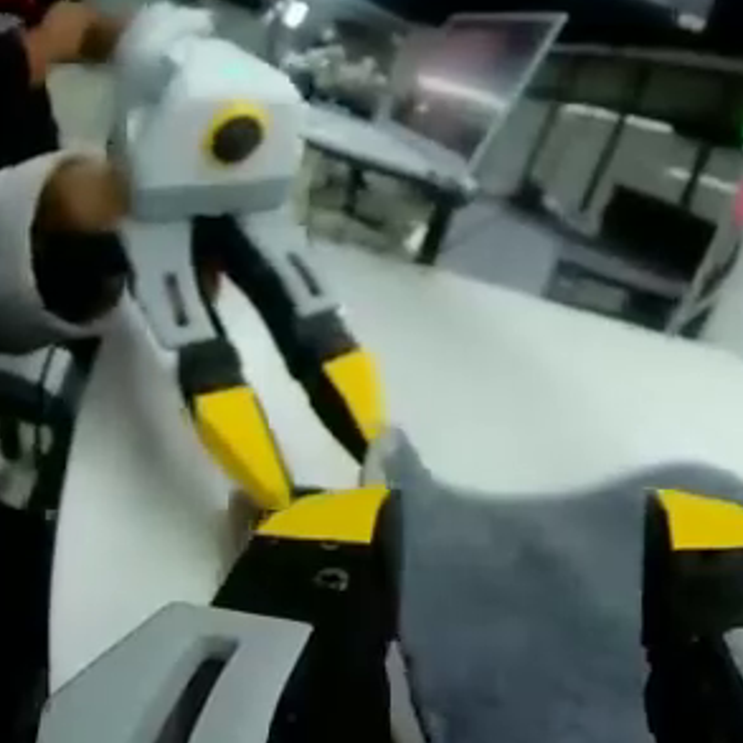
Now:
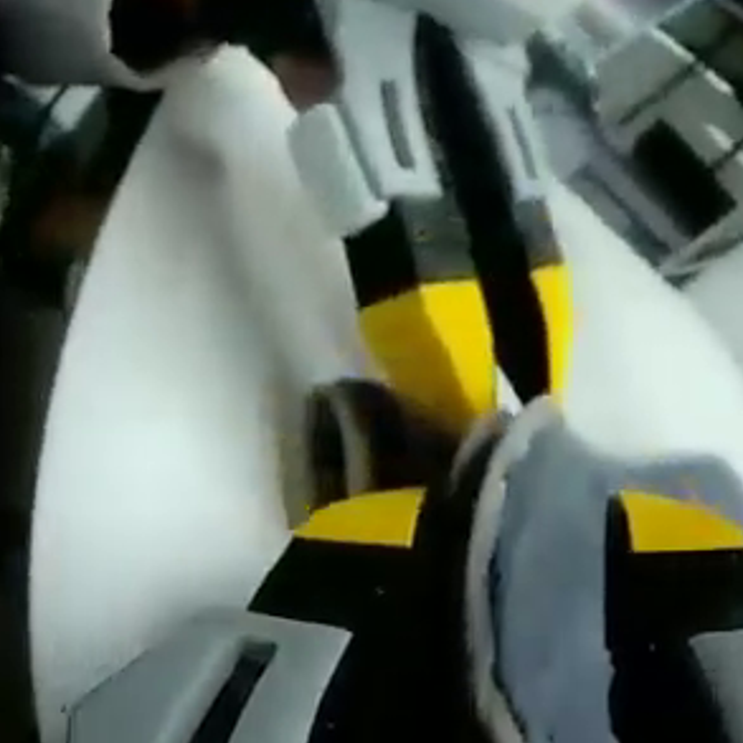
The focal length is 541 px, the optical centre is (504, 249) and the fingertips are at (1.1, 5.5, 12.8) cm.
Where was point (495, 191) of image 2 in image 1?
[292, 319]
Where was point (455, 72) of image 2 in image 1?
[240, 244]
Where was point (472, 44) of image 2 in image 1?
[248, 218]
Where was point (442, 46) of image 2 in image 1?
[232, 236]
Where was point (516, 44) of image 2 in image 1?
[284, 204]
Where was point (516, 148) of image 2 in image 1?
[299, 281]
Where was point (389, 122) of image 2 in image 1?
[172, 299]
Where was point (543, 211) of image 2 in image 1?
[333, 318]
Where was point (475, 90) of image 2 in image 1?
[259, 251]
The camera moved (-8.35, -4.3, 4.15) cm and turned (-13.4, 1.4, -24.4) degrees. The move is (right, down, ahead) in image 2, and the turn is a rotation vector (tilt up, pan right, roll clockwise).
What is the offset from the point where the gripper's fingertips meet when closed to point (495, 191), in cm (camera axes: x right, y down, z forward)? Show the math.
In image 1: (292, 319)
Lens distortion: small
Without the rotation = (292, 319) rotated by (13.4, -1.4, 24.4) degrees = (290, 96)
Shift in x = 290 - 495 = -205 px
Pixels from centre = 290 - 504 = -214 px
Depth = (focal length * move right - pixels from centre * move ahead) / shift = (541 * (-8.35) - (-214) * 4.15) / (-205) = (-4517.35 - (-888.1)) / (-205) = -3629.25 / (-205) = 17.7 cm
Right of the camera = (x - centre x) * depth / focal length = (495 - 504) * 17.7 / 541 = -0.3 cm
Down from the camera = (y - centre y) * depth / focal length = (191 - 249) * 17.7 / 541 = -1.9 cm
From the fingertips = (right, down, depth) - fingertips = (-0.3, -1.9, 17.7) - (1.1, 5.5, 12.8) = (-1.4, -7.4, 4.9) cm
Between the fingers? no
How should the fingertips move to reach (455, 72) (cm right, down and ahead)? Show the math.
In image 1: (240, 244)
Lens distortion: too large to triangulate
Depth ~ 17.4 cm
Right of the camera ~ -1.6 cm
Down from the camera ~ -5.9 cm
From the fingertips = (right, down, depth) - fingertips = (-1.6, -5.9, 17.4) - (1.1, 5.5, 12.8) = (-2.7, -11.4, 4.6) cm
Between the fingers? no
